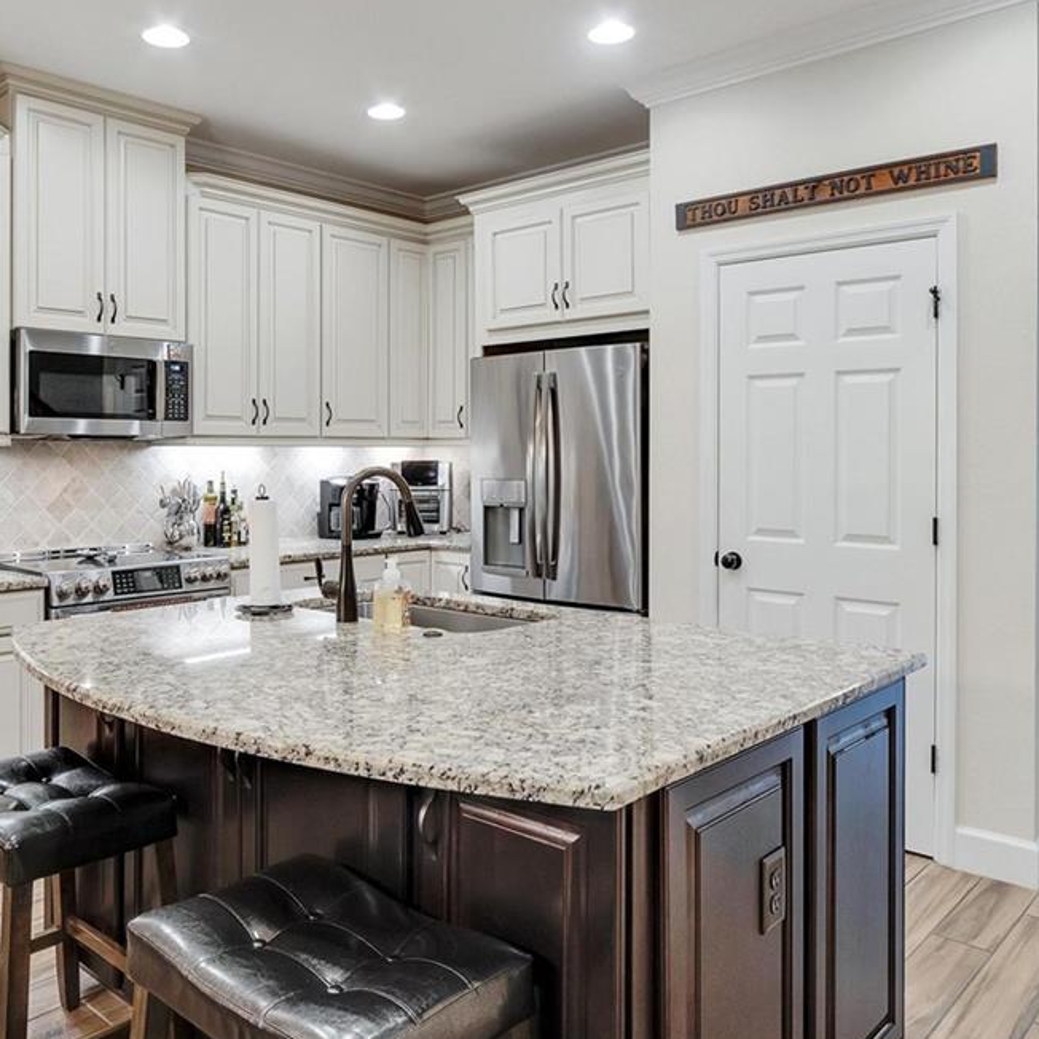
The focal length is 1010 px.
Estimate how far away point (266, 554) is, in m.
2.553
